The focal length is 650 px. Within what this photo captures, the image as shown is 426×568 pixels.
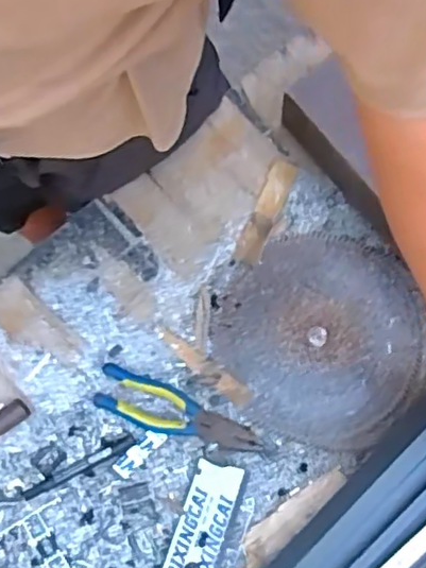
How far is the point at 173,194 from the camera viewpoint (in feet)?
2.531

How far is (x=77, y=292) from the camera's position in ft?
2.487

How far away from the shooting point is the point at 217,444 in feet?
2.361

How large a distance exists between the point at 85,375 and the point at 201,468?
0.551 feet

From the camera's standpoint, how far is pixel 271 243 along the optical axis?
2.519 ft

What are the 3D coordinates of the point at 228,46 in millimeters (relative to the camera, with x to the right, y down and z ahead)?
(23, -296, 840)

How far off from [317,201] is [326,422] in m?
0.263

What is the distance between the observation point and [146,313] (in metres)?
0.755

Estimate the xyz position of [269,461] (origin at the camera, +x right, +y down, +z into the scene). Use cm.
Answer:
(6.5, 20.3, 71.8)

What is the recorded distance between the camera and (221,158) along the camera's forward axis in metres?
0.785

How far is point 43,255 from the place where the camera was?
76.6 centimetres

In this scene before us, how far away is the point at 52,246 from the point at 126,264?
0.283ft

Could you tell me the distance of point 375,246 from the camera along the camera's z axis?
76.7 cm

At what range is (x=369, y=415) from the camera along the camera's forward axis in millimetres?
721

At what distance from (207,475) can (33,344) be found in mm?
245

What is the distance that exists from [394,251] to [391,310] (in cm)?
7.4

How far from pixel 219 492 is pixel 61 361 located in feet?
0.755

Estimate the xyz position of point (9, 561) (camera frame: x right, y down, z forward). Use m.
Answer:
(-0.214, 0.297, 0.691)
